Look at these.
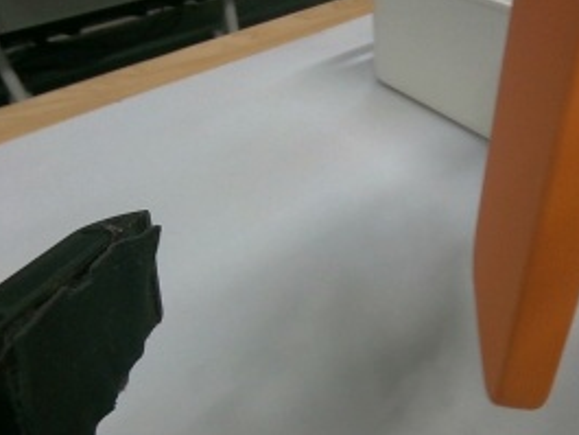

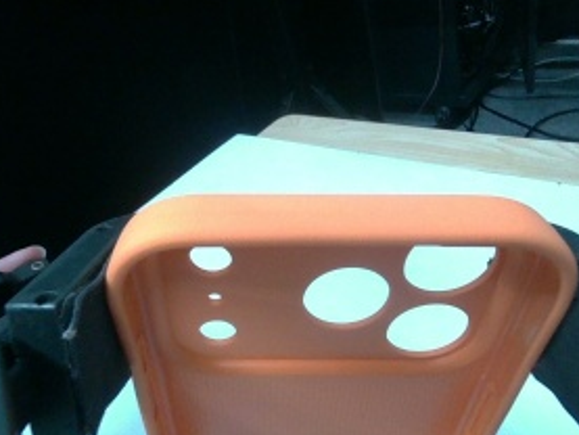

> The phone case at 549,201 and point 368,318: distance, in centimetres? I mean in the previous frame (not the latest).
~15.8 cm
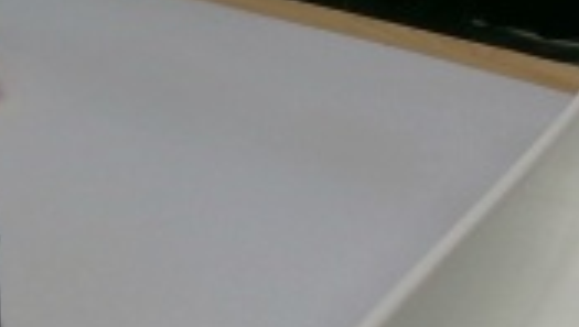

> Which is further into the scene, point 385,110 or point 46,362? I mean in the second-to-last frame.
point 385,110
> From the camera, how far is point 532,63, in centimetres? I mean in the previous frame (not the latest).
~146.6 cm
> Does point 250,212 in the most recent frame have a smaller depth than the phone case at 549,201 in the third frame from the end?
nope
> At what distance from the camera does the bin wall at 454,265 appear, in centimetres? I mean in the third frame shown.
~14.9 cm
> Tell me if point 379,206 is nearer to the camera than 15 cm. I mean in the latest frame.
nope
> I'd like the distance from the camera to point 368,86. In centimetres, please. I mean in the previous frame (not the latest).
~152.1 cm
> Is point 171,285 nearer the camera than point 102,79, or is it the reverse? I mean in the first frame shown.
point 171,285
